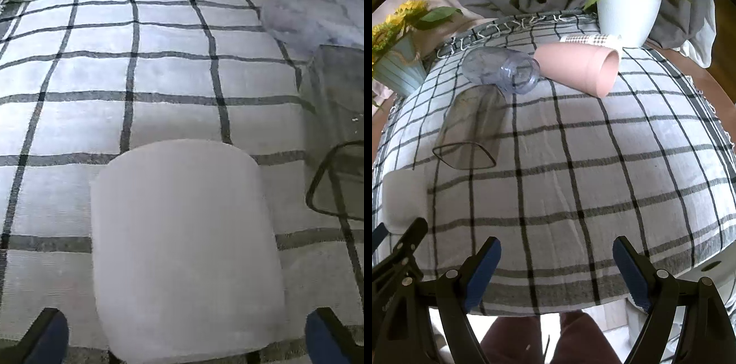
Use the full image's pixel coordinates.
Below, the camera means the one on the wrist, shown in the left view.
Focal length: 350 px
Operator: From this photo, how wide is the frosted white cup at (x=184, y=247)? Tell me briefly.
Robot: The span of the frosted white cup at (x=184, y=247) from edge to edge is 60 millimeters.
Operator: How far back from the lens is the frosted white cup at (x=184, y=247)? Tell me briefly.
Robot: The frosted white cup at (x=184, y=247) has a depth from the camera of 98 millimeters.
